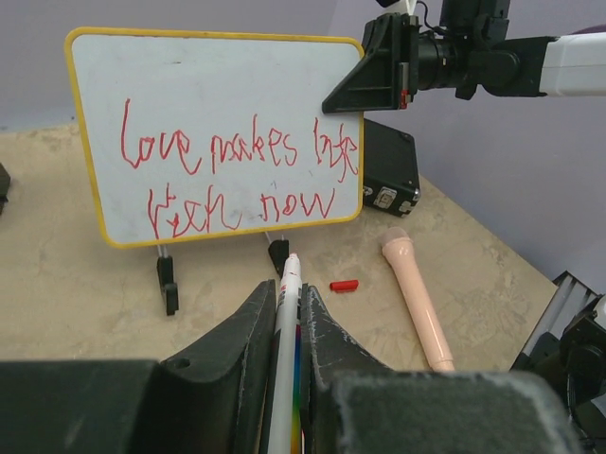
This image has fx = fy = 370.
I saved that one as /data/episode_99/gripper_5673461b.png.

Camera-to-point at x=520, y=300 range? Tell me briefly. Looks like 62.0 cm.
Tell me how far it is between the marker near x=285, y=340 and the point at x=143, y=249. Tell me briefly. Somewhere around 40.9 cm.
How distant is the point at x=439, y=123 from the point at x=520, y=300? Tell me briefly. About 38.4 cm, straight-line.
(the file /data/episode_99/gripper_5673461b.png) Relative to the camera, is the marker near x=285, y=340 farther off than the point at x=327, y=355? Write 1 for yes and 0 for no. 1
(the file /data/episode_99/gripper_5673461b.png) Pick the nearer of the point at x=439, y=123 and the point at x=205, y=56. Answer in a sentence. That would be the point at x=205, y=56.
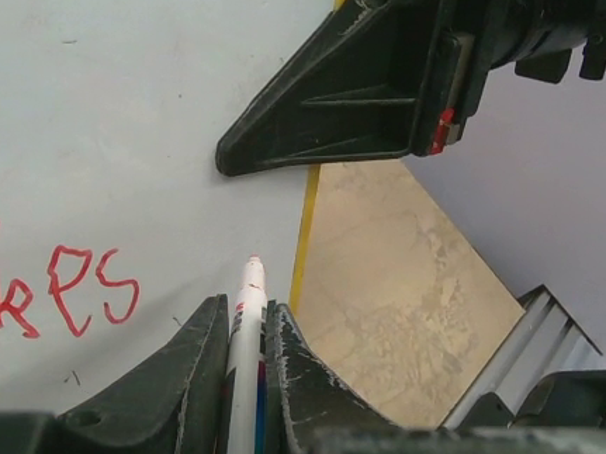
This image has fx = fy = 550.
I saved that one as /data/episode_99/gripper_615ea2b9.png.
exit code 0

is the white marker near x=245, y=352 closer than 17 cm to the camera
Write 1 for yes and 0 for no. 1
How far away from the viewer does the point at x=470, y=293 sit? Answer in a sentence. I'd estimate 58.4 cm.
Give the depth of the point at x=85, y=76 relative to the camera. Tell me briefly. About 15.4 cm from the camera.
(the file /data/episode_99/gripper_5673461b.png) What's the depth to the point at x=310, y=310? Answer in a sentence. The camera is 11.0 cm from the point at x=310, y=310.
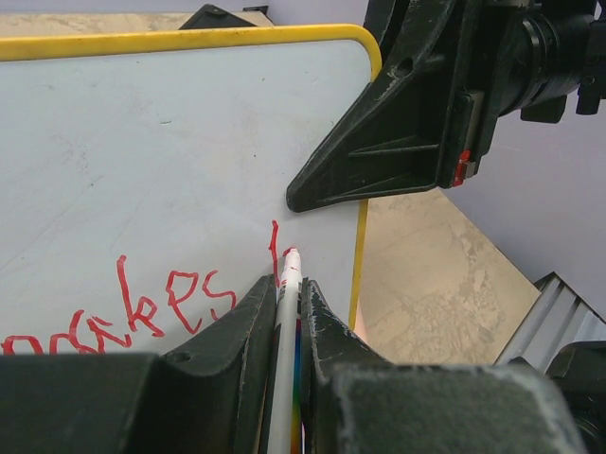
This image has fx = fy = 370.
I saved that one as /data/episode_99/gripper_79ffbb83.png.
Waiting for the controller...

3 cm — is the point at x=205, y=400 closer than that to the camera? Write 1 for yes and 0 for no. 0
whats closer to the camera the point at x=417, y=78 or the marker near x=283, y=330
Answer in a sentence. The marker near x=283, y=330 sits closer.
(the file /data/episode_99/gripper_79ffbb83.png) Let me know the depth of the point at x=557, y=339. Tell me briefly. Maybe 48.9 cm.
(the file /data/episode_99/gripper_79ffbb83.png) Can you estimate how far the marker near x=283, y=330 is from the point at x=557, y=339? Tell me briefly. Estimated: 52.0 cm.
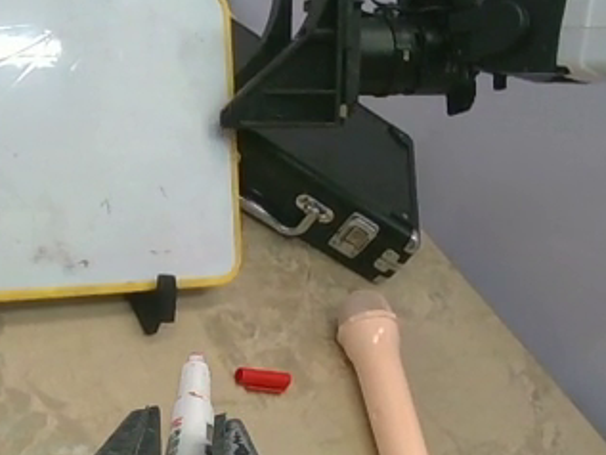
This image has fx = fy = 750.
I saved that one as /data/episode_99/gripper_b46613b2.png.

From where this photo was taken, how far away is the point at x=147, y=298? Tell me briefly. Somewhere near 48.0 cm.
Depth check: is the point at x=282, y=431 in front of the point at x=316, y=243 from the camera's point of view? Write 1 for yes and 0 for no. 1
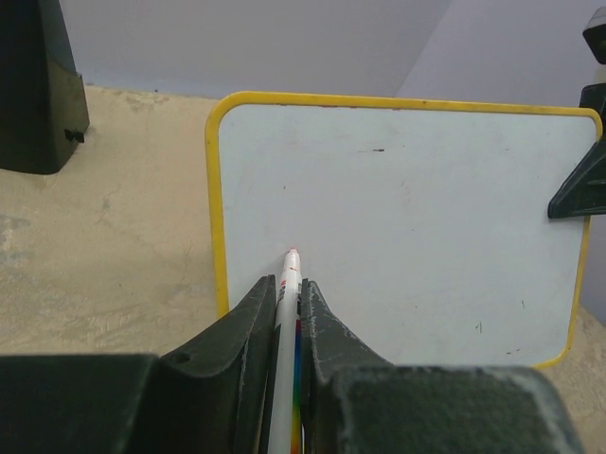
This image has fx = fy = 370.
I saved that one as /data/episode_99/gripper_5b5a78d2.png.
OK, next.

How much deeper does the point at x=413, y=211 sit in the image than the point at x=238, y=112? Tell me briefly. By about 5.1 cm.
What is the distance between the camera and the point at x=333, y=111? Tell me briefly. Estimated at 19.6 cm.
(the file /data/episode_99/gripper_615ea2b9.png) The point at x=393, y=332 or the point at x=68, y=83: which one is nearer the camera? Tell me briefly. The point at x=68, y=83.
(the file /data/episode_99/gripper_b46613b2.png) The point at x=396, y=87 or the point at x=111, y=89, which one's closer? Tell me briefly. The point at x=111, y=89, it seems.
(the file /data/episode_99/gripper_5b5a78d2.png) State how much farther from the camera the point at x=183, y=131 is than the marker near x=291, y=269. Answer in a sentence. The point at x=183, y=131 is farther by 34.7 cm.
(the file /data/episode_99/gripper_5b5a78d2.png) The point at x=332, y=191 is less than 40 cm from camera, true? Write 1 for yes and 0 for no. 1
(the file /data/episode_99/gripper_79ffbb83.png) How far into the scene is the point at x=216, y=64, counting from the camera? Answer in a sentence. It's about 13.6 cm away.
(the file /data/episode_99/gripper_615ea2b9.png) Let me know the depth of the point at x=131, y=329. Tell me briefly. Approximately 20.9 cm.
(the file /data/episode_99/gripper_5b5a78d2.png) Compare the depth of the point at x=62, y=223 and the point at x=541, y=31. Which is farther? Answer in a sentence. The point at x=541, y=31, it's more distant.
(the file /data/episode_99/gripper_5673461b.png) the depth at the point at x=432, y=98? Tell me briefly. Estimated at 76.0 cm.
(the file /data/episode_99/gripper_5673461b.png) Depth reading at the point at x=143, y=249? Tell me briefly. 46.7 cm or so.
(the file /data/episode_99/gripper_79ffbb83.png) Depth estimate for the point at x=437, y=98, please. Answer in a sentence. It's 17.5 cm away.
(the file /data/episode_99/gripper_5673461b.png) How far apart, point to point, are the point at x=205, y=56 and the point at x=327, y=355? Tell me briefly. 36.1 cm
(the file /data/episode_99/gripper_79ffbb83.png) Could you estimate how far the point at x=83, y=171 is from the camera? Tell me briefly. 12.9 cm from the camera.
